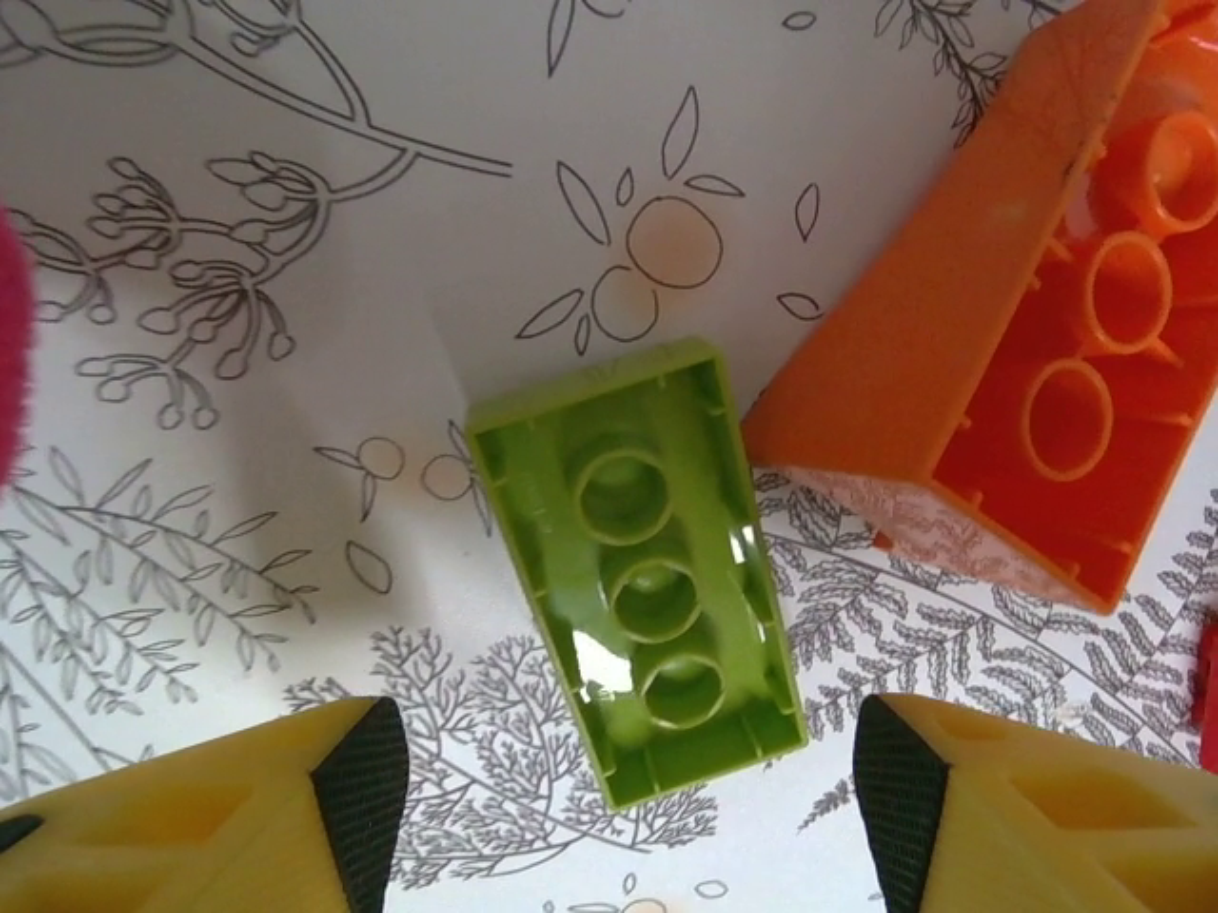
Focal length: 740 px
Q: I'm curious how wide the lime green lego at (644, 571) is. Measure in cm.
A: 3.2
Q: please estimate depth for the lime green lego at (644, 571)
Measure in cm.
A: 10.1
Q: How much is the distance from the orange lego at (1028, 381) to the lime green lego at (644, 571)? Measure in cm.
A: 5.2
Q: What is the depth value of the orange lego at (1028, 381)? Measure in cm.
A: 7.6
